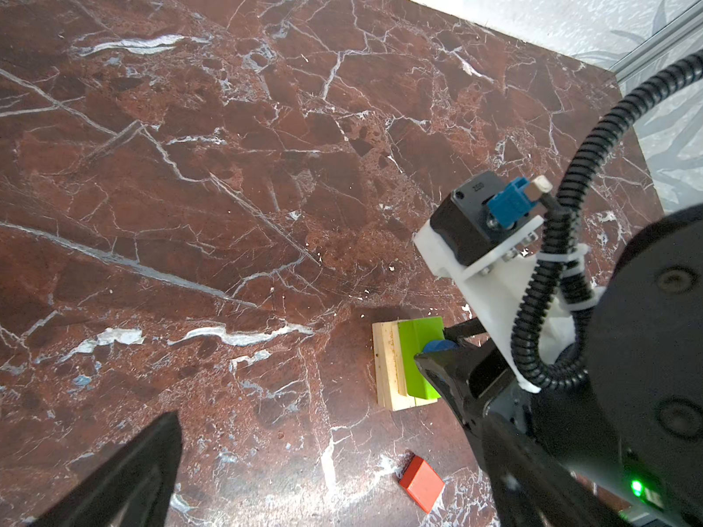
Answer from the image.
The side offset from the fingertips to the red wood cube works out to 3.4 inches to the right.
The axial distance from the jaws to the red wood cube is 3.9 inches.
